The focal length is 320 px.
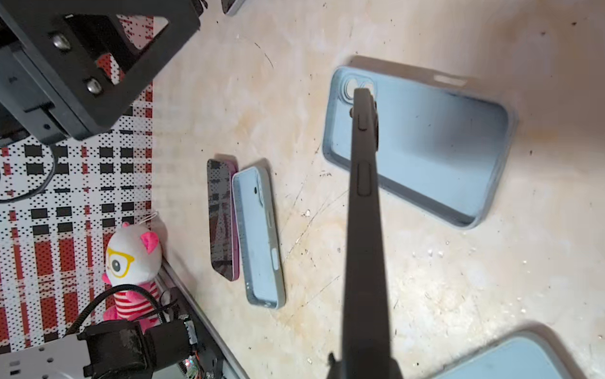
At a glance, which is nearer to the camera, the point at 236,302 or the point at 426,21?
the point at 426,21

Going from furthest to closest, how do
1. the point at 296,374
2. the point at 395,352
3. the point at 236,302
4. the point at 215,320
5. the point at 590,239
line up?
the point at 215,320 > the point at 236,302 > the point at 296,374 > the point at 395,352 > the point at 590,239

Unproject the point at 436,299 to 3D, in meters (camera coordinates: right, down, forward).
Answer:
(0.092, 0.071, 0.207)

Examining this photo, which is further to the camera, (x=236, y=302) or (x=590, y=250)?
(x=236, y=302)

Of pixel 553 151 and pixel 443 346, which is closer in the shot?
pixel 553 151

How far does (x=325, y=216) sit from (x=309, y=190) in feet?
0.10

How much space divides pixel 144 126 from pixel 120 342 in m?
0.42

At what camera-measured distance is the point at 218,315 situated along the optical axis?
511 millimetres

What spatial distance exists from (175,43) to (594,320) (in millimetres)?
270

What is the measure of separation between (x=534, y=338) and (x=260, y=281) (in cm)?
30.2

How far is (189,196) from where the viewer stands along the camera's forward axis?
1.871 ft

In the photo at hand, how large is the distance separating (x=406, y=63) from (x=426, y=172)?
2.87 inches

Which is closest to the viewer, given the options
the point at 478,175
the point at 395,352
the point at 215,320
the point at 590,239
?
the point at 590,239

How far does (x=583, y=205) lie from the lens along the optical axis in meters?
0.14

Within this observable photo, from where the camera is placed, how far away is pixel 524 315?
16.1 centimetres

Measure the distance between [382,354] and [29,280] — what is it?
2.824 feet

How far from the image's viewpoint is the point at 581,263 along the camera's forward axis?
0.453 ft

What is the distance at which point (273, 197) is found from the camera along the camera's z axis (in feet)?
1.21

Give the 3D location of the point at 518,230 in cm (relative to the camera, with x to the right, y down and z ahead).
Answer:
(12.2, 2.1, 16.2)

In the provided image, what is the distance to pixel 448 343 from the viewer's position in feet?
0.66

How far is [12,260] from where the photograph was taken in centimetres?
70.5

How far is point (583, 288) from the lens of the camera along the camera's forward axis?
5.42 inches

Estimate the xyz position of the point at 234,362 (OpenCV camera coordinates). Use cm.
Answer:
(-9.1, 22.9, 47.4)
